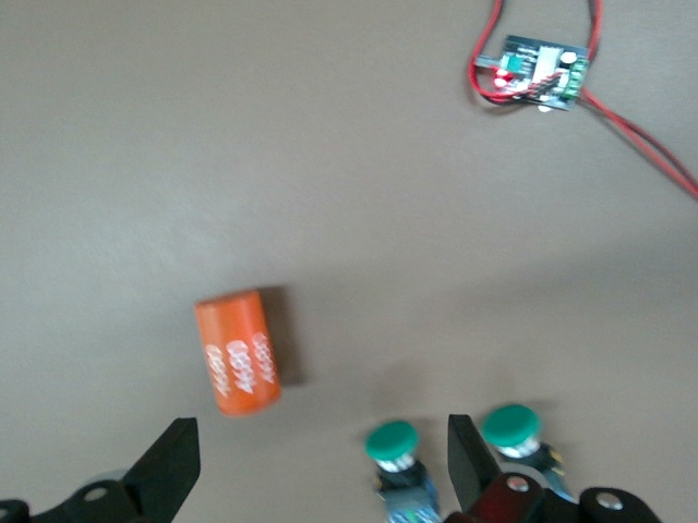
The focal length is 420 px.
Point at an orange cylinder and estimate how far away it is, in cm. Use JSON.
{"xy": [231, 320], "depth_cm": 28.0}
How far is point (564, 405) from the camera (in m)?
0.296
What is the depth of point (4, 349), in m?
0.361
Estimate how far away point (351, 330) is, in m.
0.311
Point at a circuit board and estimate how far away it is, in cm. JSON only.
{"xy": [546, 71], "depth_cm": 25.5}
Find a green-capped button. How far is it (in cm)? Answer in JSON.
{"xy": [509, 425], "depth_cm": 28.4}
